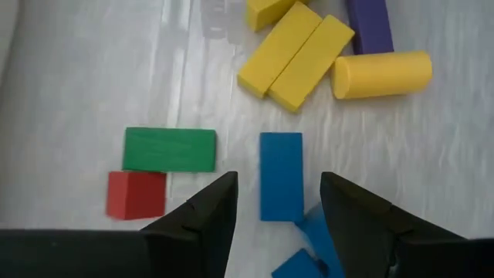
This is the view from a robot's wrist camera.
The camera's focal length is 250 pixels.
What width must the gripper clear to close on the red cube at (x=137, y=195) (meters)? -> Around 0.038 m across.
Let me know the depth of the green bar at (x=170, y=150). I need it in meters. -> Approximately 0.167 m.
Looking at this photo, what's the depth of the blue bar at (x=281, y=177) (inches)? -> About 6.6 in.
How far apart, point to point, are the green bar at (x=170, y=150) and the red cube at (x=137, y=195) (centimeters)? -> Around 3.6 cm.
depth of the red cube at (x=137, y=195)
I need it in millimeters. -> It's 162 mm away.
